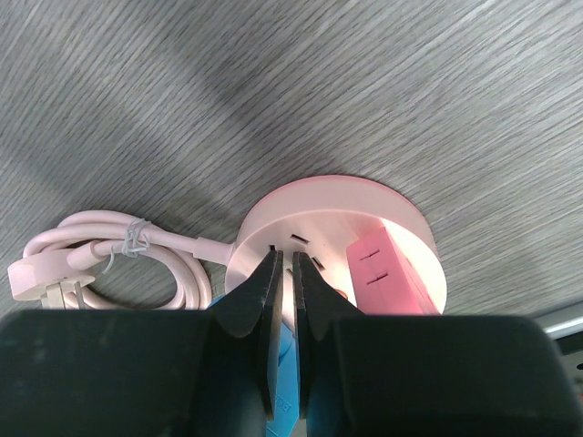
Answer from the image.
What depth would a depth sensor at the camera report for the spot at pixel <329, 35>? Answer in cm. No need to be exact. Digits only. 13
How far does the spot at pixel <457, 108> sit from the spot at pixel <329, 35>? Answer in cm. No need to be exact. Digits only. 6
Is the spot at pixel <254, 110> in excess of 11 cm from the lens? yes
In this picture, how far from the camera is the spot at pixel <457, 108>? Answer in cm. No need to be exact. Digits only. 14
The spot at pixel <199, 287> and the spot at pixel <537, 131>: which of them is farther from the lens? spot at pixel <199, 287>
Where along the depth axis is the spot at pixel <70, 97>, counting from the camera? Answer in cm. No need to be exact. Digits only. 15
